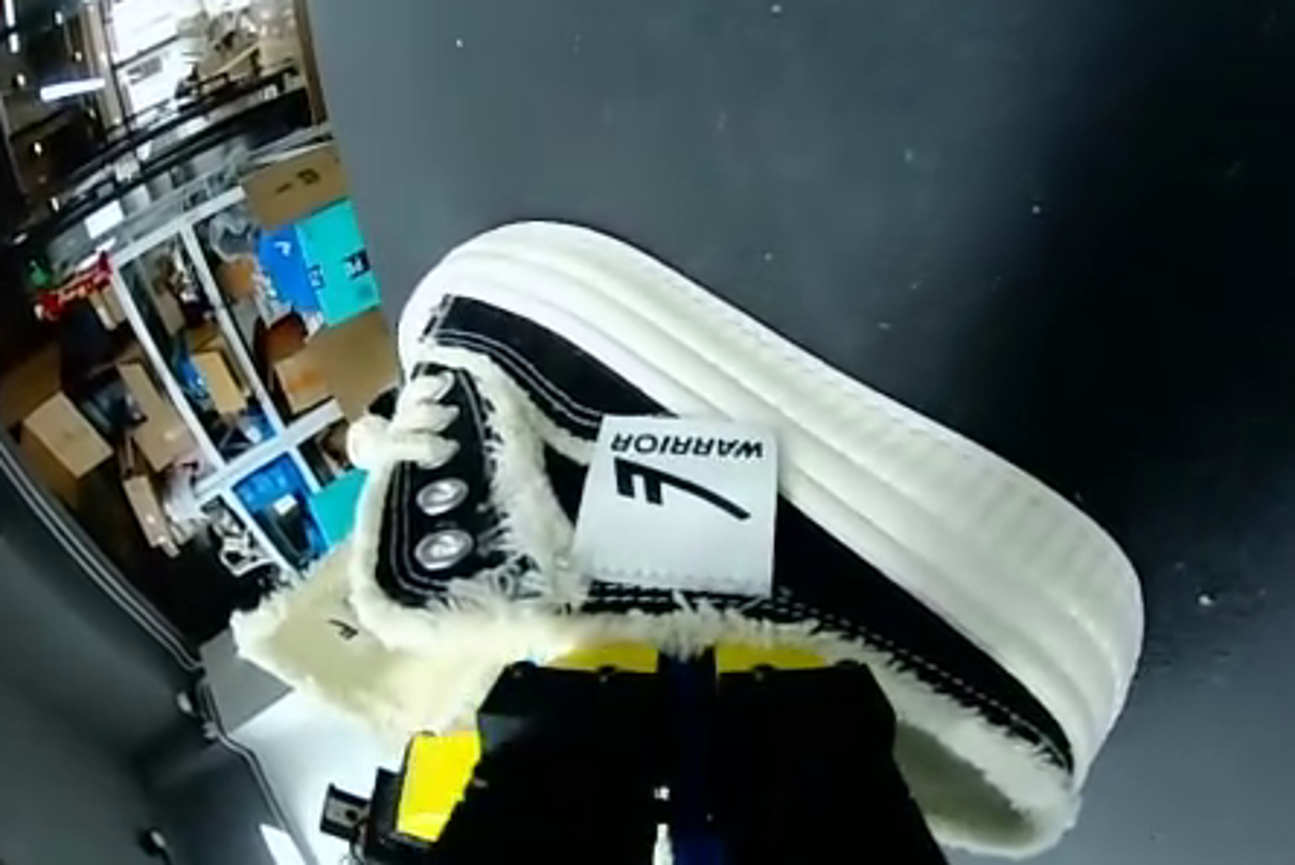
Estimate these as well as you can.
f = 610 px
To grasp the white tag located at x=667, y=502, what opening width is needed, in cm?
3.5
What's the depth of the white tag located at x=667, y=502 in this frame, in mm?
108
